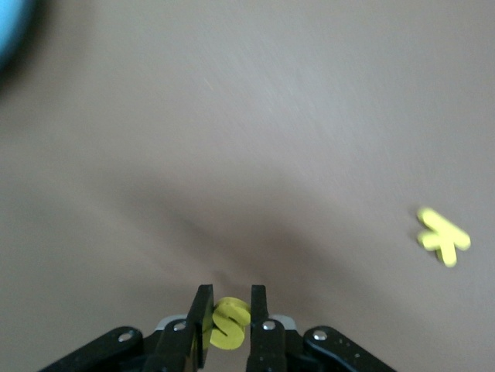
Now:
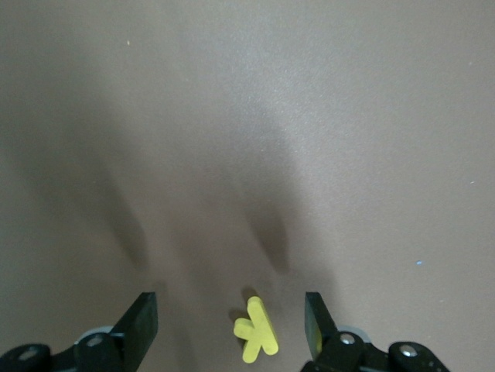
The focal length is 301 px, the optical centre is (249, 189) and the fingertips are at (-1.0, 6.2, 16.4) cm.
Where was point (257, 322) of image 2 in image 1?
[439, 225]
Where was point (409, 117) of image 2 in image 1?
out of view
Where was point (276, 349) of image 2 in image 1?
[469, 239]
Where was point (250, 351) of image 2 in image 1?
[447, 252]
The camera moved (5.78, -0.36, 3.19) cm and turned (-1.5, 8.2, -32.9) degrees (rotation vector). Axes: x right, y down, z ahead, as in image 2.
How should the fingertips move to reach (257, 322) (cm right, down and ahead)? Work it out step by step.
Match in image 1: (439, 225)
Lens distortion: small
Without the rotation = (439, 225) rotated by (1.5, -8.2, 32.9) degrees = (342, 294)
Parallax in x = 342 − 257 = 85 px
Pixels from centre = 342 − 249 = 93 px
Depth = (focal length × move right − pixels from centre × move ahead) ÷ parallax = (301 × 5.78 − 93 × 3.19) ÷ 85 = (1739.78 − 296.67) ÷ 85 = 1443.11 ÷ 85 = 17.0 cm
Right of the camera = (x − centre x) × depth ÷ focal length = (257 − 249) × 17.0 ÷ 301 = 0.5 cm
Down from the camera = (y − centre y) × depth ÷ focal length = (322 − 189) × 17.0 ÷ 301 = 7.5 cm
From the fingertips = (right, down, depth) − fingertips = (0.5, 7.5, 17.0) − (-1.0, 6.2, 16.4) = (1.5, 1.3, 0.6) cm
Between the fingers? maybe
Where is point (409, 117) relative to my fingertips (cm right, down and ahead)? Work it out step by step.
Match in image 1: out of view, so can't triangulate
Depth ≈ 16.3 cm
Right of the camera = (x − centre x) × depth ÷ focal length = (409 − 249) × 16.3 ÷ 301 = 8.7 cm
Down from the camera = (y − centre y) × depth ÷ focal length = (117 − 189) × 16.3 ÷ 301 = -3.9 cm
From the fingertips = (right, down, depth) − fingertips = (8.7, -3.9, 16.3) − (-1.0, 6.2, 16.4) = (9.7, -10.1, -0.1) cm
Between the fingers? no
